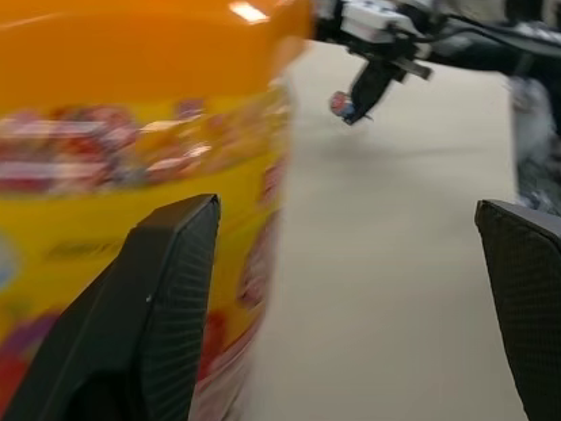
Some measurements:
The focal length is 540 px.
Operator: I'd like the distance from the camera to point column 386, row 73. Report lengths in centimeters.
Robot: 49.4cm
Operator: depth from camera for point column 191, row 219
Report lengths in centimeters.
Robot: 8.6cm
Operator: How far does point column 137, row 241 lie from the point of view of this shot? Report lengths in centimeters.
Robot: 7.6cm
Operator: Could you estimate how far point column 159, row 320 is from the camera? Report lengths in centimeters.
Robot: 6.7cm
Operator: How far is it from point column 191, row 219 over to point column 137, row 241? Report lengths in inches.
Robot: 0.5in
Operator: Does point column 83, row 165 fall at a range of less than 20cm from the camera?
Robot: yes
